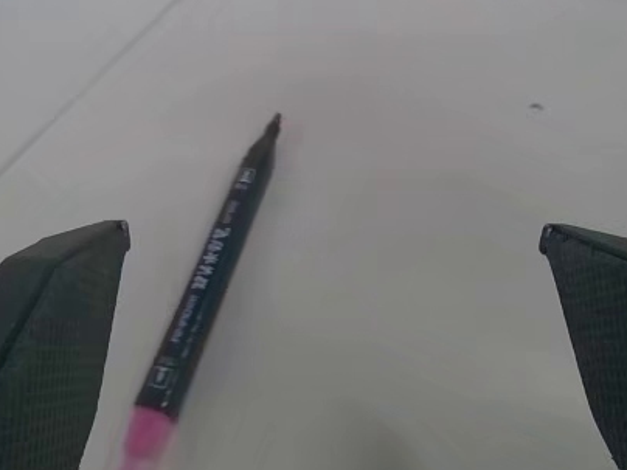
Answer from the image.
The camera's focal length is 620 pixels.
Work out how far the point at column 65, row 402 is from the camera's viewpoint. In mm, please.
That's 75 millimetres.
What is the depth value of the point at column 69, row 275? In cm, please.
Around 7.6 centimetres.
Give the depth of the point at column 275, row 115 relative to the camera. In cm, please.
19.4 centimetres from the camera.
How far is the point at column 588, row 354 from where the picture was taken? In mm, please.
Looks like 92 millimetres.
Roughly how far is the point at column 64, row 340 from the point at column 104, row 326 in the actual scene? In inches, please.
I get 0.7 inches.
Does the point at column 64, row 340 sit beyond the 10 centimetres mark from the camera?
no
